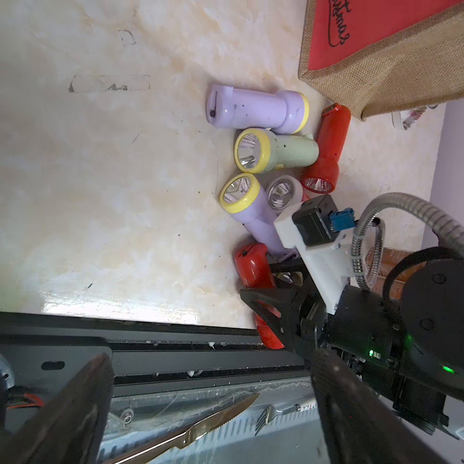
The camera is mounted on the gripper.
Which item is farther from the fingertips of the robot's gripper, the lilac flashlight at pixel x=239, y=108 or the bag at pixel x=401, y=70?
Answer: The bag
To land on the bag at pixel x=401, y=70, should the red flashlight at pixel x=319, y=178 move up or down on screen?
Answer: Up
Tell me if the gripper is on the right or left side of the red flashlight at pixel x=319, y=178 as shown in the photo.
Answer: Left
